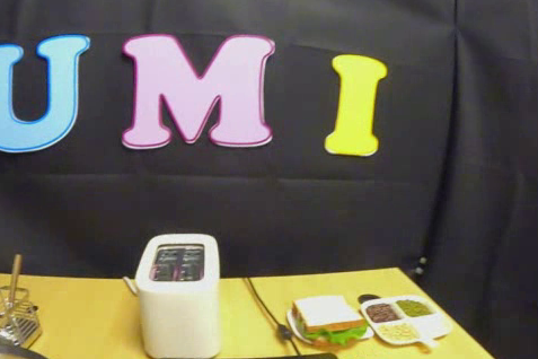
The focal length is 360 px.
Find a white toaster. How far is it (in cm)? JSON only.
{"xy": [175, 281], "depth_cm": 52.0}
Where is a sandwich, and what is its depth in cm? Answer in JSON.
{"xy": [331, 323], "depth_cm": 57.7}
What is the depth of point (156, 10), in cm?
72.2
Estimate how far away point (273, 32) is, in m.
0.79
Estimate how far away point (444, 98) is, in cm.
94.7
